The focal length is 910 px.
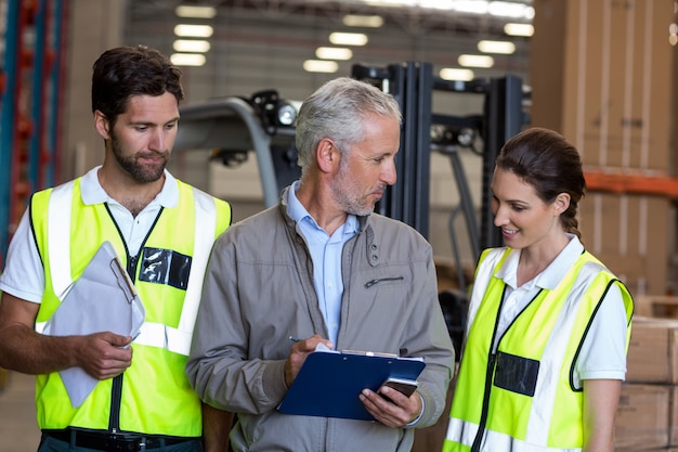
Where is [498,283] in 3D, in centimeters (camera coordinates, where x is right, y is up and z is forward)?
(44, -16, 251)

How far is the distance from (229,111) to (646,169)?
2568mm

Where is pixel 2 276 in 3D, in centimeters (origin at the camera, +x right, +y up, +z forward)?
(-88, -13, 239)

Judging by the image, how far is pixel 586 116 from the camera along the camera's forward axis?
17.5 feet

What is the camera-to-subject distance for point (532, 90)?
5.50 metres

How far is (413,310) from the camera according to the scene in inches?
91.0

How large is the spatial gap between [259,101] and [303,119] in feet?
7.90

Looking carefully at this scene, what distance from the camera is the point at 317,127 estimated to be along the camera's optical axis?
229cm

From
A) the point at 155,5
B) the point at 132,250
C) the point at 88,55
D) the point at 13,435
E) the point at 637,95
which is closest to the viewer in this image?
the point at 132,250

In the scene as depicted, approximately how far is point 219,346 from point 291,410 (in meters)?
0.25

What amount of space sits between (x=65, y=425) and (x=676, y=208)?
5.93 m

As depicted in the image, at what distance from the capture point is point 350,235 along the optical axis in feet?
7.62

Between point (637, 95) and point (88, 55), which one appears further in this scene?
point (88, 55)

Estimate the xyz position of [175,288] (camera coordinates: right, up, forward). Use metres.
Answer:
(-0.44, -0.17, 2.45)

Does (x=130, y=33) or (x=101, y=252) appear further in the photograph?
(x=130, y=33)

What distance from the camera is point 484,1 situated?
2127cm

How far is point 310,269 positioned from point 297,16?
21382 mm

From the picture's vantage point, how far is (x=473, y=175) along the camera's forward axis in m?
23.3

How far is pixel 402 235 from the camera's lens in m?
2.37

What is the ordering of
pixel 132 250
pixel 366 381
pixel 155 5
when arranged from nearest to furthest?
pixel 366 381, pixel 132 250, pixel 155 5

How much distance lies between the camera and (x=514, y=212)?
7.80ft

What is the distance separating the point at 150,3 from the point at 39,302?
20753mm

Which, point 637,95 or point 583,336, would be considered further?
point 637,95
